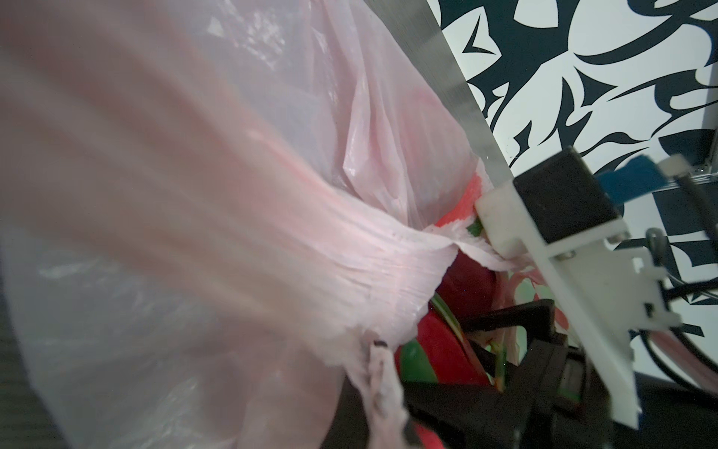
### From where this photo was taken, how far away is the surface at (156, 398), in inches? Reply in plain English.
Roughly 4.1 in.

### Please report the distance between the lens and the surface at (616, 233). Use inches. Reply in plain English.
3.4 in from the camera.

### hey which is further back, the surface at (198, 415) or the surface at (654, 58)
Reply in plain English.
My answer is the surface at (654, 58).

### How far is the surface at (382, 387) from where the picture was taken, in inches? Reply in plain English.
The depth is 2.9 in.

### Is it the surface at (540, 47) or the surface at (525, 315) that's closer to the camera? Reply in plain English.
It's the surface at (525, 315).

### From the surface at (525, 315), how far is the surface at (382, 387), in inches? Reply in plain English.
Approximately 4.9 in.

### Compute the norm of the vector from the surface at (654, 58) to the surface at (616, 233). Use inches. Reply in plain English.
Just about 27.3 in.

